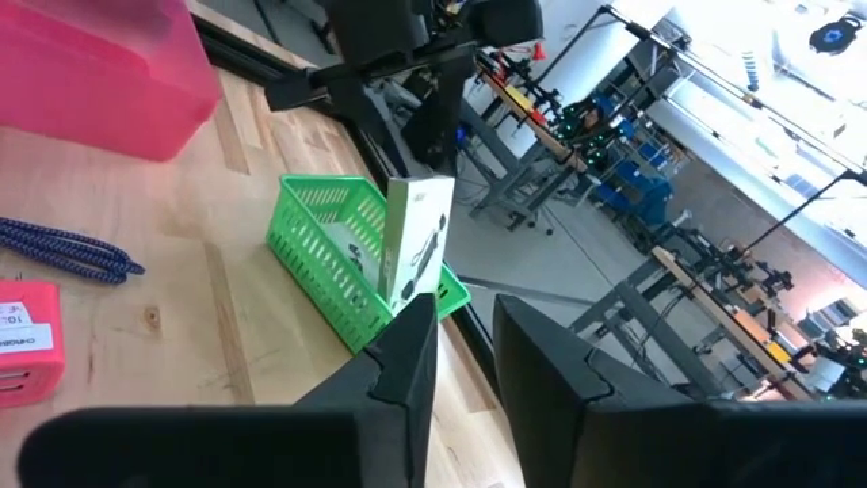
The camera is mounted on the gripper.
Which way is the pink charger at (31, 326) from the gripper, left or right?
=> left
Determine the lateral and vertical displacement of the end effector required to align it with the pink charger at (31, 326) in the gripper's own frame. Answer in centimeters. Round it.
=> left: 17, down: 4
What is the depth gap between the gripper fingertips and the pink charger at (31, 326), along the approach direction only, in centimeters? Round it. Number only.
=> 5
